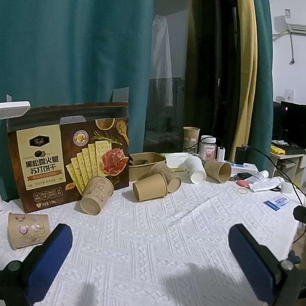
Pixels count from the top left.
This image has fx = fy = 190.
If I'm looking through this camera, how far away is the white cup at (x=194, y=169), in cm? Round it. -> Approximately 62cm.
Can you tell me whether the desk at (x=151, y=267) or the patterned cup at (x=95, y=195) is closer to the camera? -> The nearer one is the desk.
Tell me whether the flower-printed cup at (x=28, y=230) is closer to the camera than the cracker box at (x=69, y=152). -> yes
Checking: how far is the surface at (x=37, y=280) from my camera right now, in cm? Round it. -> Close to 6cm.
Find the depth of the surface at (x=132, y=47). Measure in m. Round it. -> Somewhere near 0.55m.
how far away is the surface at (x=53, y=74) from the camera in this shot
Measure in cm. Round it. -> About 47cm.
